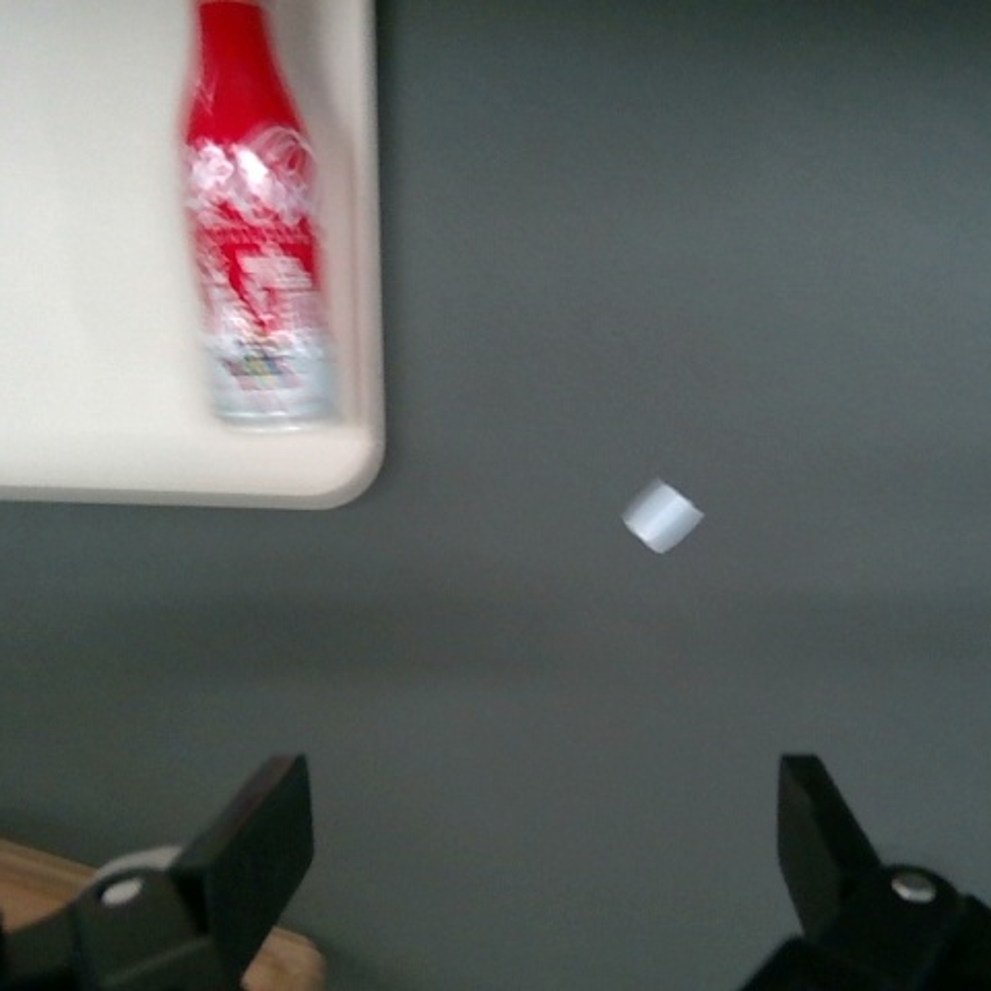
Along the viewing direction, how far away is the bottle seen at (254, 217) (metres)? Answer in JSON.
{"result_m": 0.313}

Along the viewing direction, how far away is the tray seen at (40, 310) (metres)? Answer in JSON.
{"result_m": 0.362}

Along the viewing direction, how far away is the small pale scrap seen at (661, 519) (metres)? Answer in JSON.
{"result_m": 0.396}

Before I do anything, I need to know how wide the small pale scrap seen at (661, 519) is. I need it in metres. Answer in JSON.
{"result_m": 0.031}

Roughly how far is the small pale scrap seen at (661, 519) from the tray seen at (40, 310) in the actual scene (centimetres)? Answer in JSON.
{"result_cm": 30.6}

